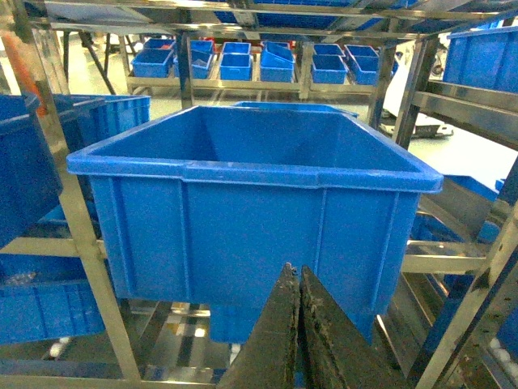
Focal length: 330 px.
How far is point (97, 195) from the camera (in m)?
0.32
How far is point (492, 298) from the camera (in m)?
0.63
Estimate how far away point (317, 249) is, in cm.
32.6
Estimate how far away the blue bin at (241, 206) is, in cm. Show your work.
True size ≈ 31.1 cm
Opposite edges: (95, 197), (414, 217)
Size in the image = √((414 - 95)² + (217 - 197)²) = 320 px
Depth = focal length × true size / size in the image = 330 × 31.1 / 320 = 32.1 cm
